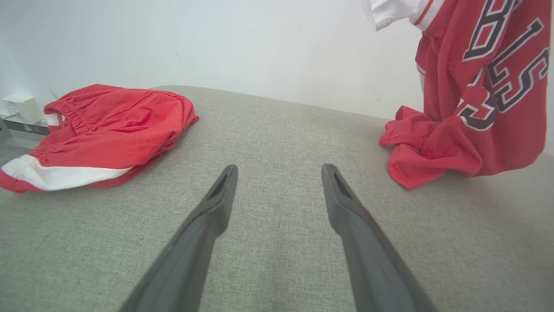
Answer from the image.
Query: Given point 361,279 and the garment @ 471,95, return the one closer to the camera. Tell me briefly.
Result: Out of point 361,279 and the garment @ 471,95, closest to the camera is point 361,279.
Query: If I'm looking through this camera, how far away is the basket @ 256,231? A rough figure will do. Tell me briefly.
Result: The camera can't see the basket from here.
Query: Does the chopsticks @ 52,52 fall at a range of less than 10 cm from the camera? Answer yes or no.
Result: I can't spot any chopsticks.
